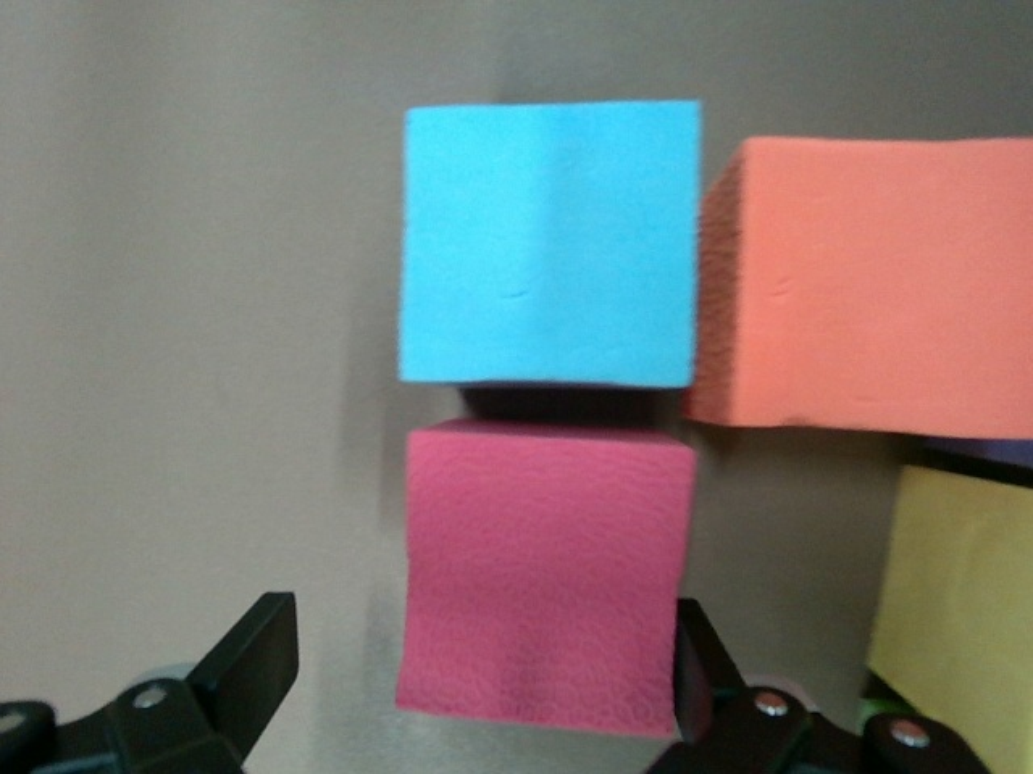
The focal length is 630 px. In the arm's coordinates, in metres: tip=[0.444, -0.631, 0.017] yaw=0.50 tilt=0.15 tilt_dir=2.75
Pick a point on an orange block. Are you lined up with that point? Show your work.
Orange block: at (865, 266)
Going straight down, the gripper lands at: (482, 630)
Offset right in the picture: about 0.084 m
Offset up in the picture: about 0.085 m
Picture right, in the arm's axes = (cos(yaw), sin(yaw)) = (cos(0.50), sin(0.50)) = (0.878, 0.479)
Picture up, in the arm's axes = (-sin(yaw), cos(yaw)) = (-0.479, 0.878)
Move = offset right * picture right + offset up * picture up = 0.084 * (0.878, 0.479) + 0.085 * (-0.479, 0.878) = (0.033, 0.115) m
Goal = tip + move = (0.444, -0.631) + (0.033, 0.115) = (0.477, -0.516) m
Length of the move = sqrt(0.033^2 + 0.115^2) = 0.120 m
Lined up (within 0.02 m)? 0.120 >= 0.02, so no
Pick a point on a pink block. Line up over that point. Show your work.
Pink block: at (551, 531)
Going straight down, the gripper lands at: (482, 630)
Offset right in the picture: about 0.020 m
Offset up in the picture: about 0.033 m
Picture right, in the arm's axes = (cos(yaw), sin(yaw)) = (cos(0.50), sin(0.50)) = (0.878, 0.479)
Picture up, in the arm's axes = (-sin(yaw), cos(yaw)) = (-0.479, 0.878)
Move = offset right * picture right + offset up * picture up = 0.020 * (0.878, 0.479) + 0.033 * (-0.479, 0.878) = (0.002, 0.039) m
Goal = tip + move = (0.444, -0.631) + (0.002, 0.039) = (0.446, -0.592) m
Length of the move = sqrt(0.002^2 + 0.039^2) = 0.039 m
Lined up before the move (within 0.02 m)? 0.039 >= 0.02, so no
